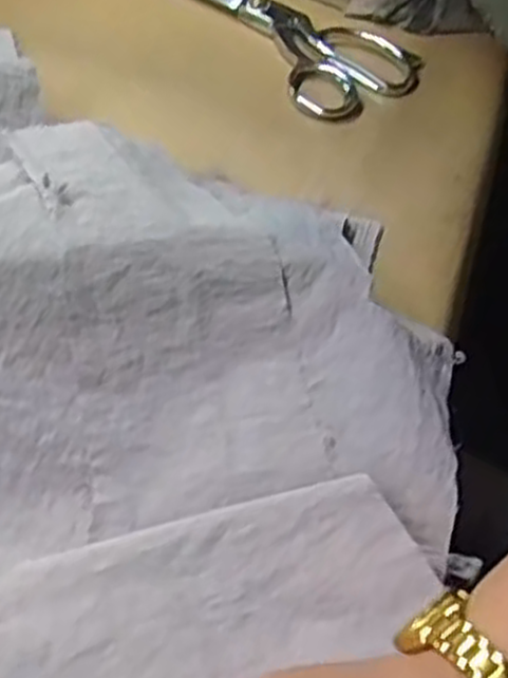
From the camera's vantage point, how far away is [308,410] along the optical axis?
373 millimetres

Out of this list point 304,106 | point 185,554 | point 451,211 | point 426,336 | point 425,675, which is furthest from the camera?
point 304,106

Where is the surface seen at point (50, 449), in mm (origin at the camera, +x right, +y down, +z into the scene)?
(-83, 45, 341)

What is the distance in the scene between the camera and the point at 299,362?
379mm

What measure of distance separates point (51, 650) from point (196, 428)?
4.05 inches

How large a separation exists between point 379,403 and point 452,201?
0.162 meters

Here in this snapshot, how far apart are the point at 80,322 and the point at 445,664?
0.183m

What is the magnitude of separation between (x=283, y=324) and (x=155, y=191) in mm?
86

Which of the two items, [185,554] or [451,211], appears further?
[451,211]

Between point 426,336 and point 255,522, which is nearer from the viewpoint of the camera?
point 255,522

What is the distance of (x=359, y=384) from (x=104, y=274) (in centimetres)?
12.4

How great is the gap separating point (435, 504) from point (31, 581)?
16.7 centimetres

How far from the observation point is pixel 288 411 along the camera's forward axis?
0.373 m

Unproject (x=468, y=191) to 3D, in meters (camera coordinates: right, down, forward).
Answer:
(0.124, -0.085, 0.489)

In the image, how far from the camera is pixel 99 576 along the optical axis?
327 mm

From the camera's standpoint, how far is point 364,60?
555mm

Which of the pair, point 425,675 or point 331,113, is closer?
point 425,675

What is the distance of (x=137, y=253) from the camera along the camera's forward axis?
351 millimetres

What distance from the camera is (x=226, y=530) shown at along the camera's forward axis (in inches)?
13.37

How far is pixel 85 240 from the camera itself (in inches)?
13.49

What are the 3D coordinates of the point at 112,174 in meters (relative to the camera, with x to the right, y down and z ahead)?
(-0.065, -0.076, 0.382)

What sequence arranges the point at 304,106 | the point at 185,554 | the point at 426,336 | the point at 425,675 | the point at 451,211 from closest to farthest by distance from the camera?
the point at 425,675 < the point at 185,554 < the point at 426,336 < the point at 451,211 < the point at 304,106

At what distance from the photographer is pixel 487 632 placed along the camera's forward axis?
0.277 meters
